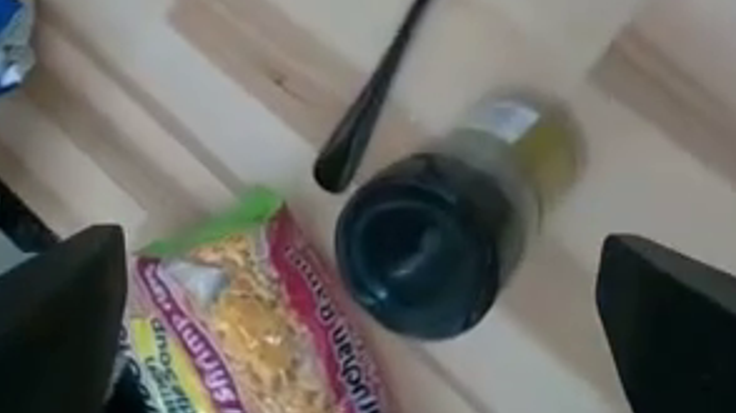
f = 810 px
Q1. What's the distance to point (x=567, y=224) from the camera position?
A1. 29.9 centimeters

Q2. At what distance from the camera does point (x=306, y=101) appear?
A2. 32.7 centimeters

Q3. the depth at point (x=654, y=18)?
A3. 26.4 centimeters

